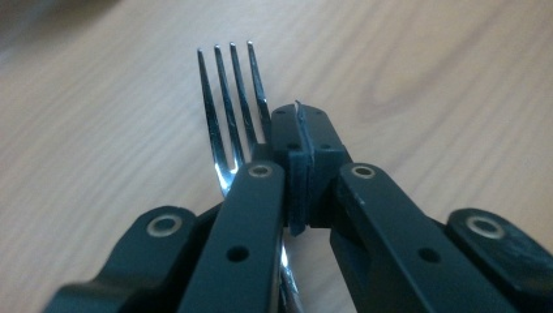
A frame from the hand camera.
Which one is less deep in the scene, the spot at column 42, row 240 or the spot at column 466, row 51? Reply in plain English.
It's the spot at column 42, row 240.
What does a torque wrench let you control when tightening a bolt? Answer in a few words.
How much torque is applied
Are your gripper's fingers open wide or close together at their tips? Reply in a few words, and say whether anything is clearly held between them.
Close together; nothing clearly held
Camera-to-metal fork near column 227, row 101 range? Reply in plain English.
It's about 4.2 inches away.
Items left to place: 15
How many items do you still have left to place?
I have 15 items left to place.
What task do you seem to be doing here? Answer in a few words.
Possibly picking up or placing cutlery
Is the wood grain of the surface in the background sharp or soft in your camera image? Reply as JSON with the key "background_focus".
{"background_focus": "soft"}
